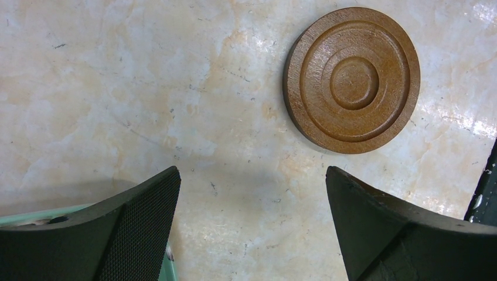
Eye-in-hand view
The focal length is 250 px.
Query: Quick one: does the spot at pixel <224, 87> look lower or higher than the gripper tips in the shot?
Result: Higher.
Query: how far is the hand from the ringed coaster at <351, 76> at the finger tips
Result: 4.4 in.
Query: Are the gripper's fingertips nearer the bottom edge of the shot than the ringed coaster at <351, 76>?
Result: Yes.
